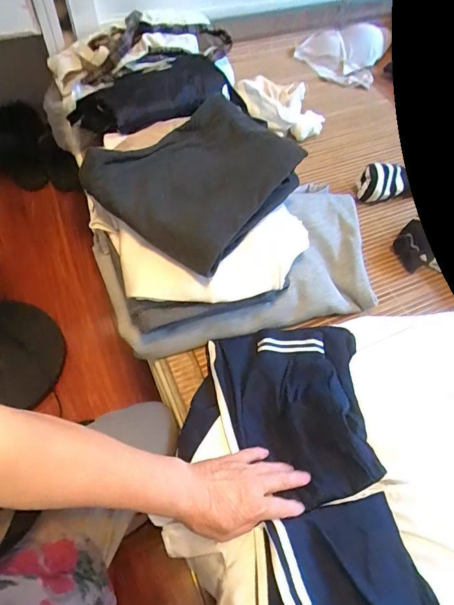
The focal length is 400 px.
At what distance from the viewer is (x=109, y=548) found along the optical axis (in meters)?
0.449

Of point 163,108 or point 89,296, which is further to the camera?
point 89,296

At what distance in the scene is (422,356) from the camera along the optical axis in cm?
61.1

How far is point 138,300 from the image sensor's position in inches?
19.78

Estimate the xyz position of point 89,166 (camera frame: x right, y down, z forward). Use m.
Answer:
(-0.171, -0.169, 0.500)

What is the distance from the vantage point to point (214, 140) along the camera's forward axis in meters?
0.535

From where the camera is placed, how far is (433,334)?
627mm

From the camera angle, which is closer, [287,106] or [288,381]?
[288,381]

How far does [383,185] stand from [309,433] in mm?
494

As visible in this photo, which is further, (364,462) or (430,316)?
(430,316)

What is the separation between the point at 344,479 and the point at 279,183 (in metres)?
0.378

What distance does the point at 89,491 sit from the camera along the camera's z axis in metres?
0.339

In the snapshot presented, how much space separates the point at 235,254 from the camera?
0.512 m

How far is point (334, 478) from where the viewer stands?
19.16 inches

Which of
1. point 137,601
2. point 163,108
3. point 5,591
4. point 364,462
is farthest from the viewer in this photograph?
point 137,601

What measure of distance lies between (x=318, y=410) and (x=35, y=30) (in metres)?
0.971

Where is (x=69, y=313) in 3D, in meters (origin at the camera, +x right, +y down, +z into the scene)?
(-0.528, 0.038, 1.345)

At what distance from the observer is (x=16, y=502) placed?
12.30 inches

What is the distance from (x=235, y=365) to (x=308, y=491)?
18.2 centimetres

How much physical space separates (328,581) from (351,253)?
44.3 cm

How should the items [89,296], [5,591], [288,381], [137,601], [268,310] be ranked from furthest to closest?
[89,296] > [137,601] > [268,310] > [288,381] > [5,591]

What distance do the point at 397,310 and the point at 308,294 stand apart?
168 mm

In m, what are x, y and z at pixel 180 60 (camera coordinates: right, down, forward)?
(-0.087, -0.457, 0.757)
